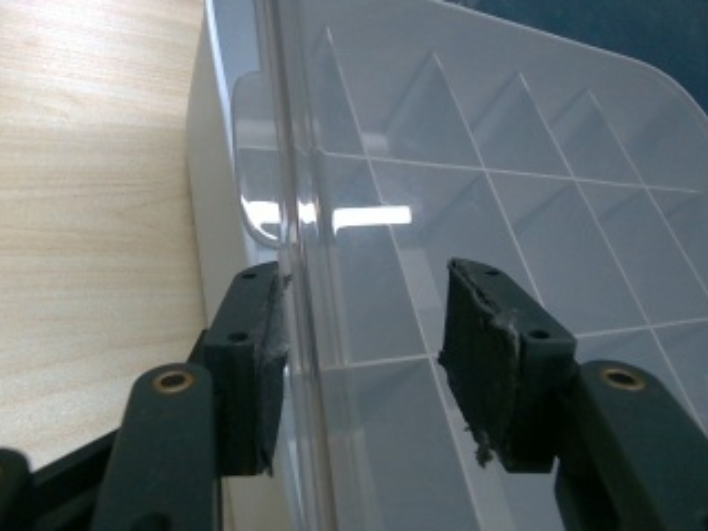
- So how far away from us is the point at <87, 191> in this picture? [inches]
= 7.5
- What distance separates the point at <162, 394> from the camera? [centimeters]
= 6.1
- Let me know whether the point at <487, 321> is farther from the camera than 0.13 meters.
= No.
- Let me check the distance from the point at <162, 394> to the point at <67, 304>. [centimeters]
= 13.4
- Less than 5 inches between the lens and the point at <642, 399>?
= Yes.
